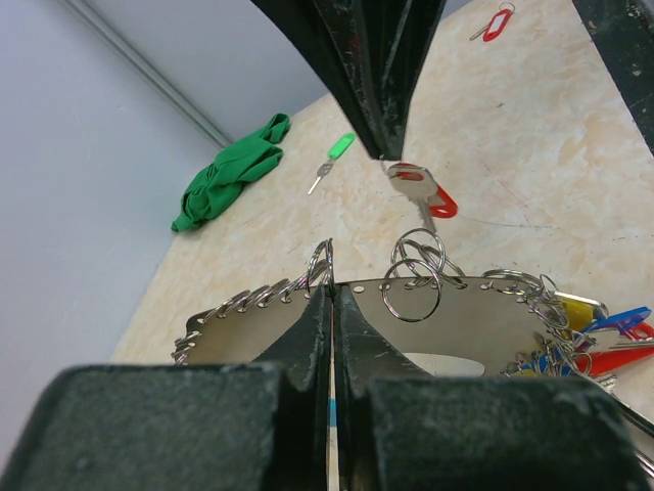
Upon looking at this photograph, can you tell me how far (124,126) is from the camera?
2.470ft

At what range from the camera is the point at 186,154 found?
0.854 meters

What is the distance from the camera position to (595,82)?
32.3 centimetres

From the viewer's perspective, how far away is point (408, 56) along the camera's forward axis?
17.4 centimetres

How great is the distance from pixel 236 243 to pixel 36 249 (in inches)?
11.86

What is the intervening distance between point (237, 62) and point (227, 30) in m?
0.061

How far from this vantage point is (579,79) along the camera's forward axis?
0.335 metres

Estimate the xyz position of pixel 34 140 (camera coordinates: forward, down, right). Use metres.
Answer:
(0.620, -0.165, -0.468)

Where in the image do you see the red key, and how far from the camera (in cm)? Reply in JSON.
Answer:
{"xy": [418, 190], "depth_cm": 19.4}

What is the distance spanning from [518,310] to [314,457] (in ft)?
0.385

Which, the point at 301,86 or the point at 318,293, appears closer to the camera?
the point at 318,293

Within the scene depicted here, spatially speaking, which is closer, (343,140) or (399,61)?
(399,61)

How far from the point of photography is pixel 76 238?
0.633 metres

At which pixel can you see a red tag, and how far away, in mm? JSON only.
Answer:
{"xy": [496, 23], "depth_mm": 480}

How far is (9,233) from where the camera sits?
563mm

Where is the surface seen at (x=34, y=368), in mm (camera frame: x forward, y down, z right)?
(543, 169, -410)

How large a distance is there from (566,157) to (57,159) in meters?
0.715

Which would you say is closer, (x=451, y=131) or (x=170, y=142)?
(x=451, y=131)

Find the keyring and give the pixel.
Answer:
(437, 299)

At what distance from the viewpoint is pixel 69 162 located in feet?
2.153

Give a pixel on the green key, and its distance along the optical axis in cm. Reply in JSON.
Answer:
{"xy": [335, 153], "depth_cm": 53.5}
